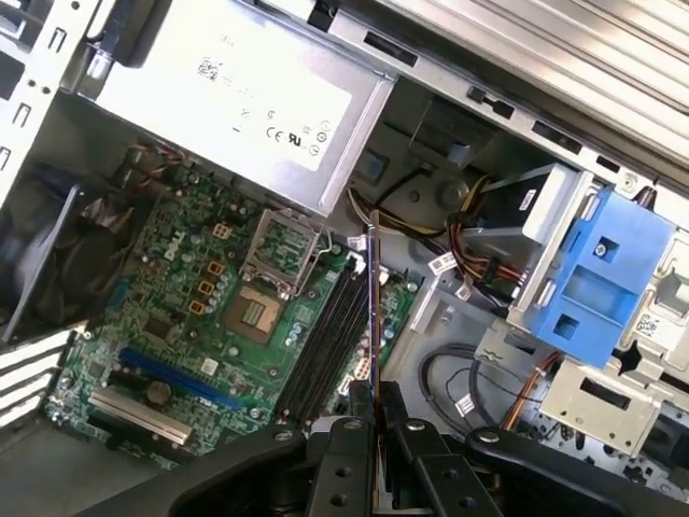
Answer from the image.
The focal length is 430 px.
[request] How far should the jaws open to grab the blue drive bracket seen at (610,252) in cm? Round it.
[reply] 4
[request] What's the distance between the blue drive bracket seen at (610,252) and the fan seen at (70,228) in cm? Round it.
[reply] 28
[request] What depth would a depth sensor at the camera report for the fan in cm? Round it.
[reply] 22
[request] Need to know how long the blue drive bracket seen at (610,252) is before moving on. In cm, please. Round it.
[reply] 8
